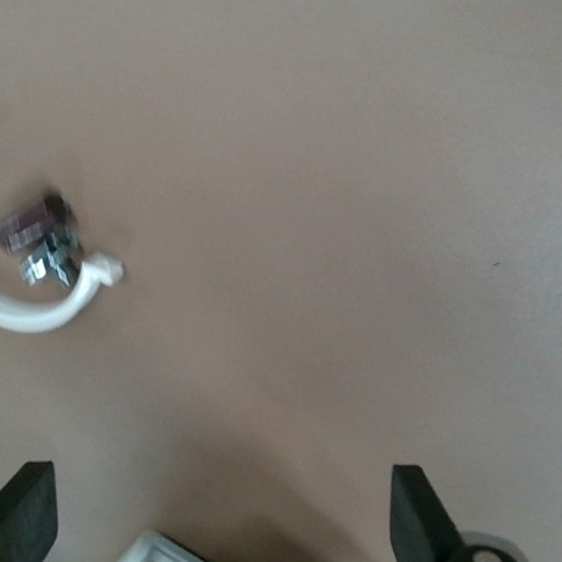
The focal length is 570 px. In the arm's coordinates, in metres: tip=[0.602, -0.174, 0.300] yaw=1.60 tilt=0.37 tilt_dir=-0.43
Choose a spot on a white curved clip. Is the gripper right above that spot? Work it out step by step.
White curved clip: at (21, 317)
Going straight down, the gripper lands at: (309, 202)
Gap right in the picture ≈ -0.260 m
Gap up in the picture ≈ -0.112 m
Picture right, in the arm's axes = (cos(yaw), sin(yaw)) = (cos(1.60), sin(1.60)) = (-0.029, 1.000)
Picture up, in the arm's axes = (-sin(yaw), cos(yaw)) = (-1.000, -0.029)
Move = gap right × picture right + gap up × picture up = -0.260 × (-0.029, 1.000) + (-0.112) × (-1.000, -0.029) = (0.120, -0.257) m
New position = tip + move = (0.602, -0.174) + (0.120, -0.257) = (0.722, -0.431) m
Length of the move = √(0.120² + (-0.257)²) = 0.284 m
Lined up (within 0.02 m)? 0.284 ≥ 0.02, so no
